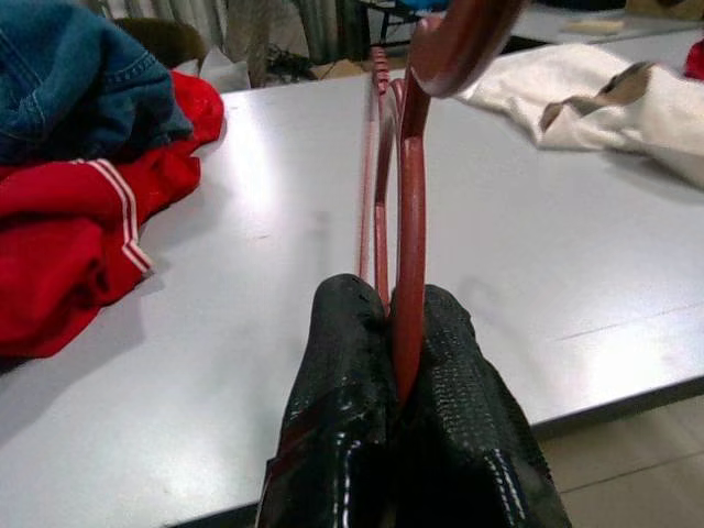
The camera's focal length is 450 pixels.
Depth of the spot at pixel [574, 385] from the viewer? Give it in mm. Close to 215 mm.
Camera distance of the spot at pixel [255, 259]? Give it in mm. It's about 318 mm away.
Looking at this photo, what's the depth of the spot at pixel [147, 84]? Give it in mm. 368 mm from the camera.
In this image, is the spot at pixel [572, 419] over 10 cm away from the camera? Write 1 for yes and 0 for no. 1
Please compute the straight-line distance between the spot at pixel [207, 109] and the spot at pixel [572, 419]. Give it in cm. Around 53.9 cm, point to point.
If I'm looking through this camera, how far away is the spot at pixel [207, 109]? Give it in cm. The spot at pixel [207, 109] sits about 57.2 cm away.
